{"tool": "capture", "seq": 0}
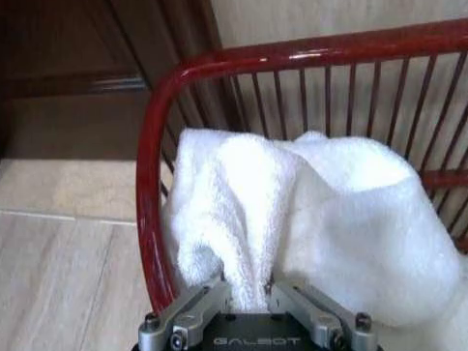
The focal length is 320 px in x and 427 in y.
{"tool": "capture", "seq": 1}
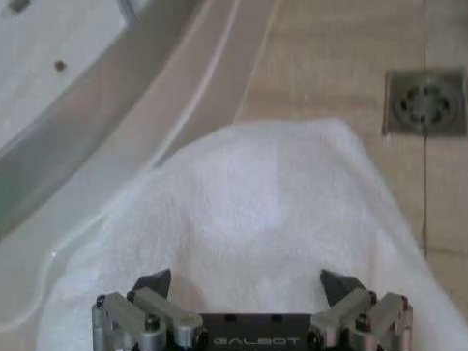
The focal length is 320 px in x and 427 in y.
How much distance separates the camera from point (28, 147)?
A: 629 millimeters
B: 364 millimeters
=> B
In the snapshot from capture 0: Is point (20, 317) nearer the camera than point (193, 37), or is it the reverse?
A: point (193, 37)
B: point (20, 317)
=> A
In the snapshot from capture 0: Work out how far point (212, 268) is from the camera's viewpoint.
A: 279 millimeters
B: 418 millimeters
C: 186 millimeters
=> C
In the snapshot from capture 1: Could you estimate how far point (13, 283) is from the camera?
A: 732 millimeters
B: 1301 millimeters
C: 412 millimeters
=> C
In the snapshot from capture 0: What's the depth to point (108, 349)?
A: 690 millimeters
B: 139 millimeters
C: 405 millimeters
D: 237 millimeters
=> A
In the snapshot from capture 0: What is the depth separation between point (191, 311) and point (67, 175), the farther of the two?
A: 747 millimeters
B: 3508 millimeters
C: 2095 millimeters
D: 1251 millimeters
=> A
